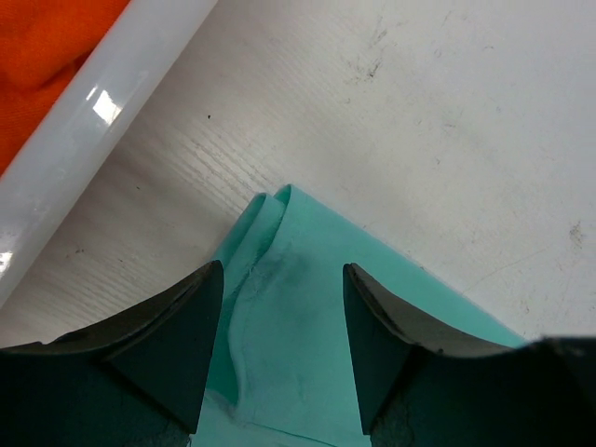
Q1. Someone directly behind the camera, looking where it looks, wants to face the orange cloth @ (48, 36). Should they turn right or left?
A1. Left.

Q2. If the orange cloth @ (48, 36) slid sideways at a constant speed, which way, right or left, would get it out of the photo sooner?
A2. Left.

